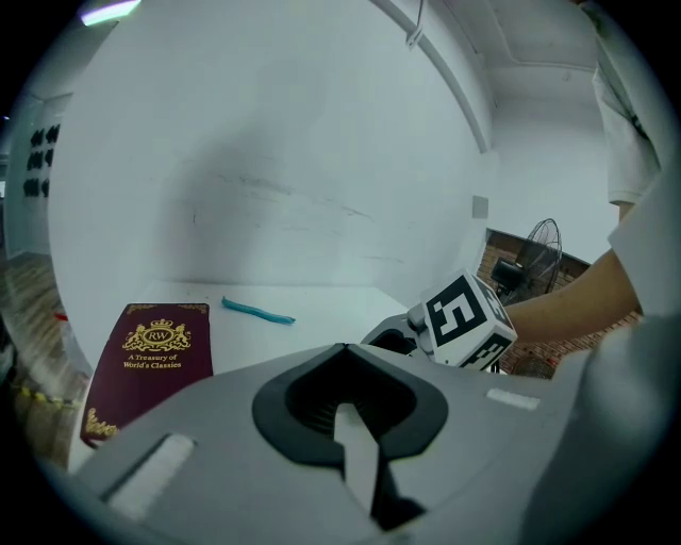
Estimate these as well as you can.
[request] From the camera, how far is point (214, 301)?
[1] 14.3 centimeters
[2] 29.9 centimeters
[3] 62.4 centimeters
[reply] [2] 29.9 centimeters
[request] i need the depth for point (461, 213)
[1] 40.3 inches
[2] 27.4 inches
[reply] [1] 40.3 inches
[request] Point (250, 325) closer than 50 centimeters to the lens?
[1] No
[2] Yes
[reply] [2] Yes
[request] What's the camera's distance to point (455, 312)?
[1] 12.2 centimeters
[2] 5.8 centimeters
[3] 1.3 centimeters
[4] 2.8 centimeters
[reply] [1] 12.2 centimeters
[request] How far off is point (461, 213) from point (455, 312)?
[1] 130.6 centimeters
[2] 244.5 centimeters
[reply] [1] 130.6 centimeters
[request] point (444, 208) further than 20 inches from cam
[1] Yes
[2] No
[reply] [1] Yes
